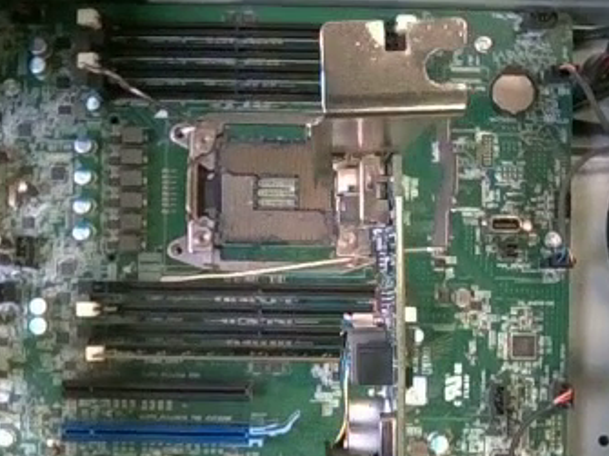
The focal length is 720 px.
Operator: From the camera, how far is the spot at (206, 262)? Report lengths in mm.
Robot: About 341mm
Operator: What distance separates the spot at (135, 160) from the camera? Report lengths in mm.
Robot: About 344mm
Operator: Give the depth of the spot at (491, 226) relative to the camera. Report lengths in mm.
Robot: About 334mm
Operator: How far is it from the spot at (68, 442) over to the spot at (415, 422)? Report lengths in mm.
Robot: About 168mm
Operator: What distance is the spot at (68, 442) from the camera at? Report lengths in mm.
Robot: About 335mm
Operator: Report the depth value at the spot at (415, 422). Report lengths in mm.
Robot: About 338mm
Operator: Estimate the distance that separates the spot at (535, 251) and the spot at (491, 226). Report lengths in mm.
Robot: About 30mm
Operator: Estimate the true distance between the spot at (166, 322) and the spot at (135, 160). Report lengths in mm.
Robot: About 78mm
